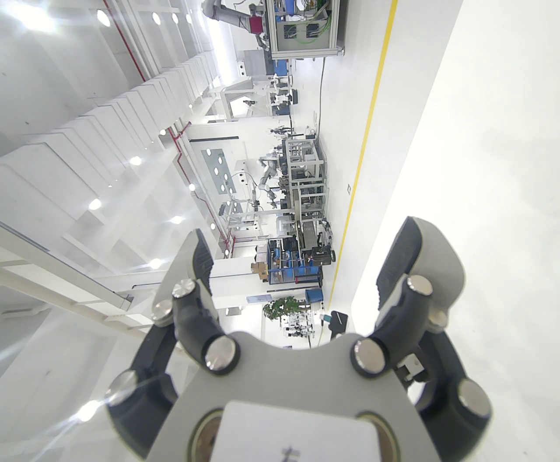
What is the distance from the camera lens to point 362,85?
7.112ft

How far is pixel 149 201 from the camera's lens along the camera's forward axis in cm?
480.7

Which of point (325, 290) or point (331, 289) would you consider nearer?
point (331, 289)

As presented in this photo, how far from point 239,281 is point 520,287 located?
250.80 inches

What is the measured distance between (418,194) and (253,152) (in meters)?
6.499

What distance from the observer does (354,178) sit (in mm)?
2615

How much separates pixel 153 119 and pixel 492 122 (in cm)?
519.0

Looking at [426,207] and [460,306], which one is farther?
[426,207]

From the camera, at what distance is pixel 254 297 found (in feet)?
19.067

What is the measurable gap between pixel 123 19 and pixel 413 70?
201.02 inches

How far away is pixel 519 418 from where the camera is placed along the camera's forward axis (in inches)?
7.86

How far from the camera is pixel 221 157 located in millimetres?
6457

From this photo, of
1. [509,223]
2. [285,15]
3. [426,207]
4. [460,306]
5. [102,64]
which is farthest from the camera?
[102,64]

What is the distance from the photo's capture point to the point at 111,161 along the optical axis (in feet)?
12.098

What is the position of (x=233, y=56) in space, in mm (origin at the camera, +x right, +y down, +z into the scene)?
(-1855, -4690, 5727)

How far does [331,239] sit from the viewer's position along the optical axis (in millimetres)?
4273

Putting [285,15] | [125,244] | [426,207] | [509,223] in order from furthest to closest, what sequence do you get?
[125,244], [285,15], [426,207], [509,223]

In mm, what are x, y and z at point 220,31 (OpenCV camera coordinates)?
(-2096, -5045, 5334)

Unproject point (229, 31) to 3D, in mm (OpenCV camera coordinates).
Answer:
(-1847, -5050, 5339)

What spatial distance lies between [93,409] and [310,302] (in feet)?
15.990

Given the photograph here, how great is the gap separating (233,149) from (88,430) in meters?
6.954

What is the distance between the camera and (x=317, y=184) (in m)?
4.208

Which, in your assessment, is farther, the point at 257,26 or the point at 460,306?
the point at 257,26
